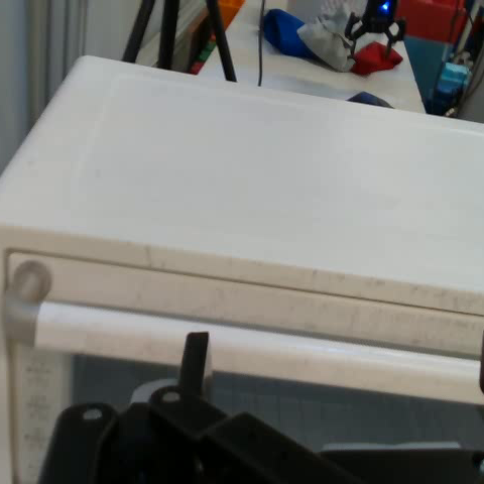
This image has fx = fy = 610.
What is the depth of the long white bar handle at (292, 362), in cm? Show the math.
Actual span: about 27.1 cm
Opposite edges: (6, 298), (480, 404)
Span in pixels = sqrt((480 - 6)^2 + (404 - 298)^2) = 486 px
Depth = focal length * actual span / span in pixels = 610 * 27.1 / 486 = 34.0 cm
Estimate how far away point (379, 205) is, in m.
0.452
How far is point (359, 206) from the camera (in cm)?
44.5
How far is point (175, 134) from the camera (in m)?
0.496
